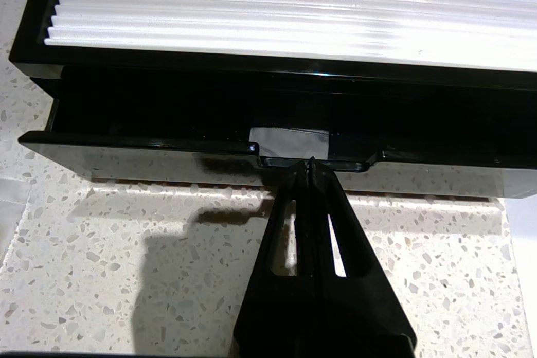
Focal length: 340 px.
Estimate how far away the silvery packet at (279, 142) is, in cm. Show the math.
True size ≈ 3.7 cm
Endpoints: (251, 141), (328, 144)
Size in the image = √((328 − 251)² + (144 − 141)²) = 77 px
Depth = focal length × true size ÷ size in the image = 340 × 3.7 ÷ 77 = 16.3 cm
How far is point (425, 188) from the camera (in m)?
0.15
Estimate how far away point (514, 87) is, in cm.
11.7
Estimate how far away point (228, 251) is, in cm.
16.3
